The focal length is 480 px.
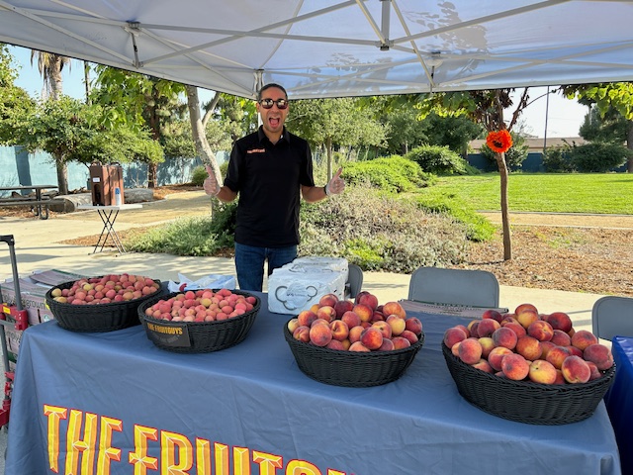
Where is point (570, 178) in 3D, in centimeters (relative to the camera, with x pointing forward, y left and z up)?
(2561, -1362, 316)

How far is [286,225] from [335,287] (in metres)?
1.02

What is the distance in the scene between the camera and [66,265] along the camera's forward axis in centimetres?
698

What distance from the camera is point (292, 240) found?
319 centimetres

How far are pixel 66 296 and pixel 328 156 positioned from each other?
387 inches

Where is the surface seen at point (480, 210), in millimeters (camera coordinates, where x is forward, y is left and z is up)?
(14219, -4879, 811)

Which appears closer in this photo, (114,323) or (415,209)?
(114,323)

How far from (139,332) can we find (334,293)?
2.85 feet

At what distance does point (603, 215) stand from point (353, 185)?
6.58 m

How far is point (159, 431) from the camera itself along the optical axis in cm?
175

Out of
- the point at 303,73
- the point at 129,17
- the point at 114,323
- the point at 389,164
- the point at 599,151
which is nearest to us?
the point at 114,323

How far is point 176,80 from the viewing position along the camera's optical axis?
176 inches

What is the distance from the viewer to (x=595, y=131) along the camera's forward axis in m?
39.6

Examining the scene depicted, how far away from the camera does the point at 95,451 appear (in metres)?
1.84

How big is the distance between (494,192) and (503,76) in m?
15.3

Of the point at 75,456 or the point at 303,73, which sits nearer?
the point at 75,456

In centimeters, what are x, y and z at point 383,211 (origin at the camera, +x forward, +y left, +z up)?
(932, -130, 51)

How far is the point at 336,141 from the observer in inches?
480

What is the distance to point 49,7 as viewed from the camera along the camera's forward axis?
9.78 feet

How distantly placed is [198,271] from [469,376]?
18.3ft

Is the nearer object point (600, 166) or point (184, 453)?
point (184, 453)

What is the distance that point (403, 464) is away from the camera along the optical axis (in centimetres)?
140

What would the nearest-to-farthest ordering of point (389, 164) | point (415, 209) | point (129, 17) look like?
point (129, 17), point (415, 209), point (389, 164)
